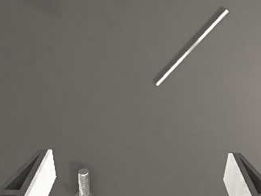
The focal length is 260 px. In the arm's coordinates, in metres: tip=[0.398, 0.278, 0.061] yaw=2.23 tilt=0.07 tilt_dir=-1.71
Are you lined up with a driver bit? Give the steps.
Driver bit: at (192, 46)
Where the gripper would land: (148, 83)
Gap right in the picture ≈ 0.032 m
Gap up in the picture ≈ 0.033 m
Picture right, in the arm's axes = (cos(yaw), sin(yaw)) = (cos(2.23), sin(2.23)) = (-0.612, 0.790)
Picture up, in the arm's axes = (-sin(yaw), cos(yaw)) = (-0.790, -0.612)
Move = gap right × picture right + gap up × picture up = 0.032 × (-0.612, 0.790) + 0.033 × (-0.790, -0.612) = (-0.046, 0.005) m
Goal = tip + move = (0.398, 0.278) + (-0.046, 0.005) = (0.352, 0.283) m
Length of the move = √((-0.046)² + 0.005²) = 0.046 m
Lined up (within 0.02 m)? 0.046 ≥ 0.02, so no
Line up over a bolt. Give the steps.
Bolt: at (84, 190)
Where the gripper would land: (148, 83)
Gap right in the picture ≈ -0.058 m
Gap up in the picture ≈ -0.107 m
Picture right, in the arm's axes = (cos(yaw), sin(yaw)) = (cos(2.23), sin(2.23)) = (-0.612, 0.790)
Picture up, in the arm's axes = (-sin(yaw), cos(yaw)) = (-0.790, -0.612)
Move = gap right × picture right + gap up × picture up = -0.058 × (-0.612, 0.790) + (-0.107) × (-0.790, -0.612) = (0.120, 0.020) m
Goal = tip + move = (0.398, 0.278) + (0.120, 0.020) = (0.518, 0.298) m
Length of the move = √(0.120² + 0.020²) = 0.122 m
Already lined up (within 0.02 m)? 0.122 ≥ 0.02, so no
